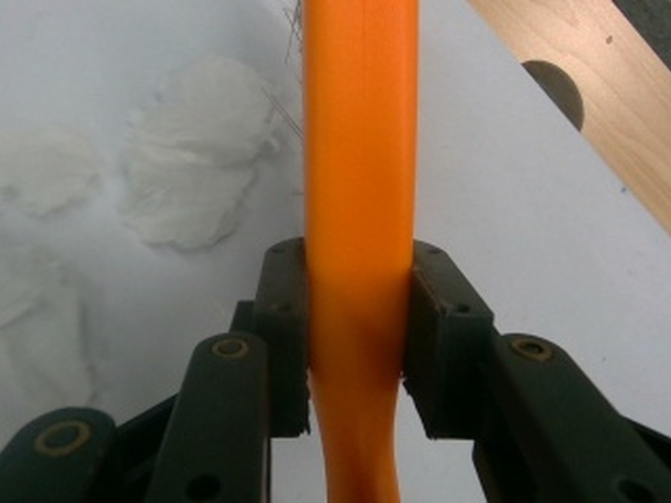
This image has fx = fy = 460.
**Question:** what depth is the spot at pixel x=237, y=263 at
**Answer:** approx. 16.6 cm

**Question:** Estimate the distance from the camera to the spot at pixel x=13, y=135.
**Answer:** approx. 14.9 cm

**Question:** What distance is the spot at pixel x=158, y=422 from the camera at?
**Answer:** approx. 6.6 cm

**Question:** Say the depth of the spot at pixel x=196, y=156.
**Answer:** approx. 16.3 cm

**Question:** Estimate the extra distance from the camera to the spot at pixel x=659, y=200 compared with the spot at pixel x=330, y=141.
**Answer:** approx. 17.3 cm

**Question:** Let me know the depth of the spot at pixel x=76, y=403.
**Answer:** approx. 14.5 cm

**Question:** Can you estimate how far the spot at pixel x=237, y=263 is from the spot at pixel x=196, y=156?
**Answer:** approx. 4.2 cm

